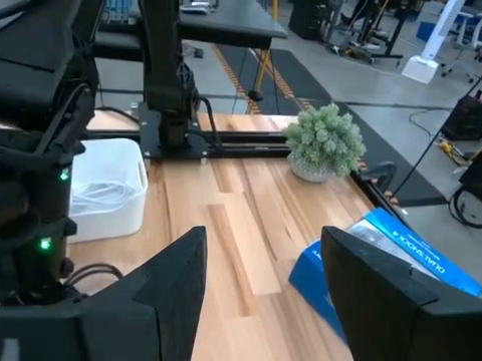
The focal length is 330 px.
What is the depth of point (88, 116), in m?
0.259
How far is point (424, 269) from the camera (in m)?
0.432
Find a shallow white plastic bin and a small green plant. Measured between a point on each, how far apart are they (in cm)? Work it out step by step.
Shallow white plastic bin: at (109, 184), depth ≈ 50.9 cm
Small green plant: at (325, 144), depth ≈ 56.1 cm
Difference in the image plane ≈ 36.0 cm
Depth difference = 56.1 - 50.9 = 5.2 cm
Total distance = √(difference in the image plane² + depth difference²) = √(36.0² + 5.2²) = 36.4 cm
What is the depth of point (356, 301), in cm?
8.1
